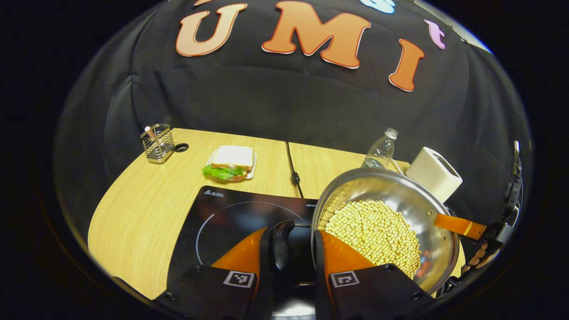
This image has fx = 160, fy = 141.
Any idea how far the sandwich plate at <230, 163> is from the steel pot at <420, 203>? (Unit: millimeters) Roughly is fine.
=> approx. 442 mm
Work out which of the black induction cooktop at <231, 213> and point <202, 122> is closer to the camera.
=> the black induction cooktop at <231, 213>
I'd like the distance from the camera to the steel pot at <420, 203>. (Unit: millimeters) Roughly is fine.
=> approx. 202 mm
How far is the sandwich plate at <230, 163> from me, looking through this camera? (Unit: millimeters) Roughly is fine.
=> approx. 397 mm
